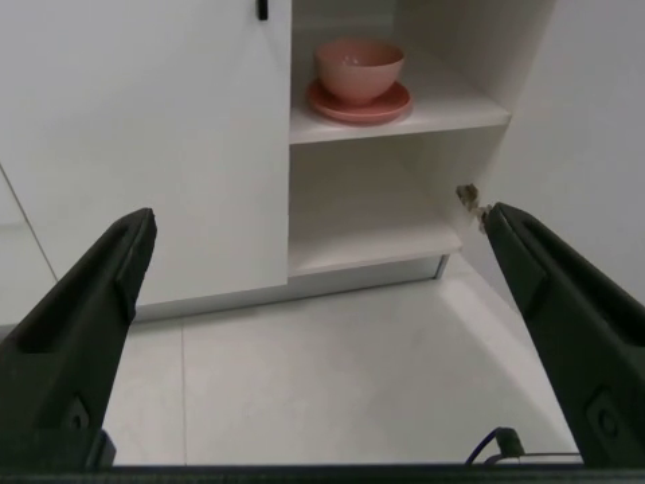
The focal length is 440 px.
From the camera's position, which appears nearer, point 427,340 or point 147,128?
point 147,128

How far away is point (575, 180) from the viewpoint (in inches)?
25.90

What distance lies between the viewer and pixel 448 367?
85.1 centimetres

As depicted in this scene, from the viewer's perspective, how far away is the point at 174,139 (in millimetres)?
595

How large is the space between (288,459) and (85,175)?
1.724ft

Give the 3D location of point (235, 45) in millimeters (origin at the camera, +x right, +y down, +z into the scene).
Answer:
(-109, -246, 544)

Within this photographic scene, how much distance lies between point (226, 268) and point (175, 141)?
0.257 m

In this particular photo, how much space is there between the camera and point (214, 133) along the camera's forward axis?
60.9cm

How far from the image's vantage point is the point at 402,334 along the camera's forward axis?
2.954 ft

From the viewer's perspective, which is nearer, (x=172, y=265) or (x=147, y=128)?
(x=147, y=128)

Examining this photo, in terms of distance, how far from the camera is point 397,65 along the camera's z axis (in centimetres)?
68.4

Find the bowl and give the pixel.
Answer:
[360, 67]

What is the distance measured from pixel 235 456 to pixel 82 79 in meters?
0.584

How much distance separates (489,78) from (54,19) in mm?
663

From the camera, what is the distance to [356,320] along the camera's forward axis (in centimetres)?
91.6

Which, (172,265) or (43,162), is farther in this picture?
(172,265)

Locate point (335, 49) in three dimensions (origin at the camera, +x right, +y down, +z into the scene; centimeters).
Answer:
(2.0, -33.1, 76.0)

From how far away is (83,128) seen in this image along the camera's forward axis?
0.551 metres
